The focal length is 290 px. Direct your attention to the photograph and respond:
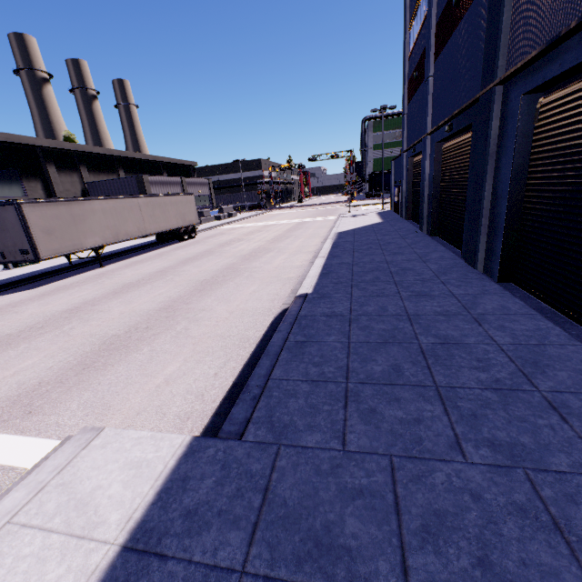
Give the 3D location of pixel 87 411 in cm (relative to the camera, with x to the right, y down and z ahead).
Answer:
(-337, 200, 483)

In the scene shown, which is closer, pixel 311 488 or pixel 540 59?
pixel 311 488

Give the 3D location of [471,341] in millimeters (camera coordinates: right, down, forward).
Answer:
(3206, 896, 5168)

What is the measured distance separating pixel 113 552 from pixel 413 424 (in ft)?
10.7

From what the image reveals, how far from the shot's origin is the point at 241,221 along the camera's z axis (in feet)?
136

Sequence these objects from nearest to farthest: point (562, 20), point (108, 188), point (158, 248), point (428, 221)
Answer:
point (562, 20)
point (428, 221)
point (158, 248)
point (108, 188)

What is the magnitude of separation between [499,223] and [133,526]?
9615 mm

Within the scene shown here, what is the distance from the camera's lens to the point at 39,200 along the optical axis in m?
13.9

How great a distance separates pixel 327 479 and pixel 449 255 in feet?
33.4

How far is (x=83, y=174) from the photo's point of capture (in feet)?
113

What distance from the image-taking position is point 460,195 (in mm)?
11703

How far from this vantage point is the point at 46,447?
163 inches

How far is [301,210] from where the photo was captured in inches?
2036

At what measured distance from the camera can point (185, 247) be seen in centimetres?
2198

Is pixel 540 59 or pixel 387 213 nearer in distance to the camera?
pixel 540 59

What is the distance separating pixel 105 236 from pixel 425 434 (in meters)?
19.6

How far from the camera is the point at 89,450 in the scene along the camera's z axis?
368cm

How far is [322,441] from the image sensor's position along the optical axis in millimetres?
3443

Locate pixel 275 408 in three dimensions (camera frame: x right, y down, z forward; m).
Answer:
(-0.21, 1.64, 4.05)

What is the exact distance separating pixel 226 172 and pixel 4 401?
70385 mm

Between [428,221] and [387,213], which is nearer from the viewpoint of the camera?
[428,221]

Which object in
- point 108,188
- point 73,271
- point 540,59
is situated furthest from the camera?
point 108,188

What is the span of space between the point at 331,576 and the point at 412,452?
1453 mm
